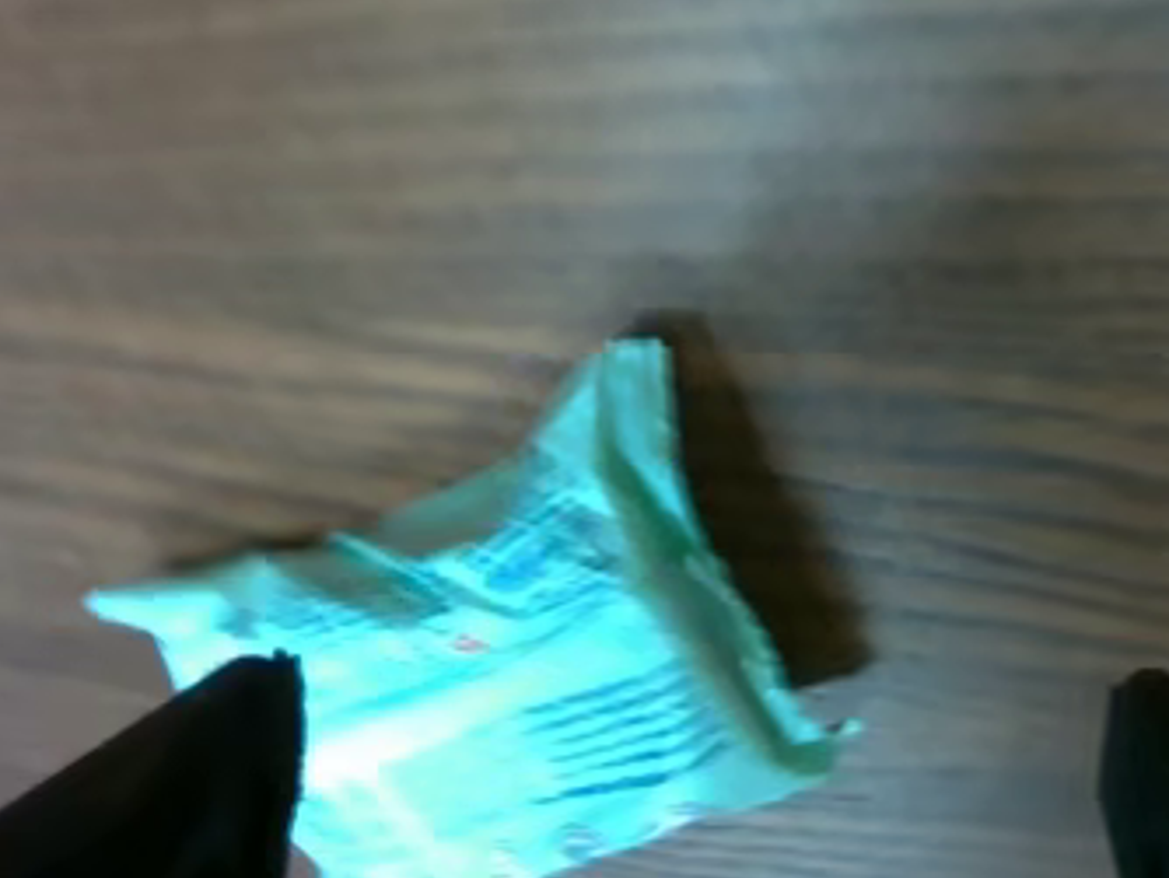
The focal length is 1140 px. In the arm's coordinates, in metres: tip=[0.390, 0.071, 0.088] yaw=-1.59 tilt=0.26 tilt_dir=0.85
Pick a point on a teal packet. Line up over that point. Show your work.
Teal packet: pixel (554, 711)
Where the gripper would land: (825, 374)
Offset right in the picture: about -0.037 m
Offset up in the picture: about -0.048 m
Picture right, in the arm's axes = (cos(yaw), sin(yaw)) = (cos(-1.59), sin(-1.59)) = (-0.019, -1.000)
Picture up, in the arm's axes = (-sin(yaw), cos(yaw)) = (1.000, -0.019)
Move = offset right * picture right + offset up * picture up = -0.037 * (-0.019, -1.000) + (-0.048) * (1.000, -0.019) = (-0.047, 0.038) m
Goal = tip + move = (0.390, 0.071) + (-0.047, 0.038) = (0.343, 0.109) m
Length of the move = sqrt((-0.047)^2 + 0.038^2) = 0.060 m
Lined up before the move (within 0.02 m)? 0.060 >= 0.02, so no
